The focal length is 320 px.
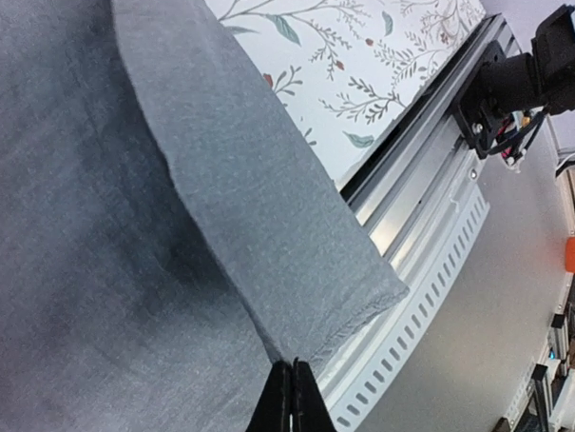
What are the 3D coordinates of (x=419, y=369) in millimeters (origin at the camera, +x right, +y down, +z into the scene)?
(114, 133, 243)

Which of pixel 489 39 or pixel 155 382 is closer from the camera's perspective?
pixel 155 382

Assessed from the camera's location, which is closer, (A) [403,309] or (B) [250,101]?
(B) [250,101]

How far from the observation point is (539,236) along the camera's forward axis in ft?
1.262

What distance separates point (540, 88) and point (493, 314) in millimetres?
252

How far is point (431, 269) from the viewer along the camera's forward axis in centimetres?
24.8

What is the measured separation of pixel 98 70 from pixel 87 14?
35 mm

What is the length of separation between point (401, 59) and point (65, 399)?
0.331 meters

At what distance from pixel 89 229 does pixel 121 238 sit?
0.016 m

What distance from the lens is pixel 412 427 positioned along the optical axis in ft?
0.800

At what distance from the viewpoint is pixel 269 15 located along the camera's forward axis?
0.601ft

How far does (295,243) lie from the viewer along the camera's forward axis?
0.586 ft

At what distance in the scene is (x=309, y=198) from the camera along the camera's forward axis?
7.28 inches

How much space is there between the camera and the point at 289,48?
190mm

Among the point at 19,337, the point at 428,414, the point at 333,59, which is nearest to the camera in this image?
the point at 19,337

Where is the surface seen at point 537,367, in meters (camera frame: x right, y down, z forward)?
(0.433, 0.267, 0.405)

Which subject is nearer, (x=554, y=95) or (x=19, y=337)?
(x=19, y=337)

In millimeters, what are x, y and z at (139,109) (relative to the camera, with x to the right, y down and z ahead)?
(-73, -52, 142)

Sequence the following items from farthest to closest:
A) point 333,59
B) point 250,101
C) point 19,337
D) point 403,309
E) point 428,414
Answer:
1. point 428,414
2. point 403,309
3. point 333,59
4. point 250,101
5. point 19,337

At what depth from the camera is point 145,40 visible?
5.56 inches

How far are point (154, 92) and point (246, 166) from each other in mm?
62

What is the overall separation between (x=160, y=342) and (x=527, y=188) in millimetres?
459

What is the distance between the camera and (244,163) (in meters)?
0.168
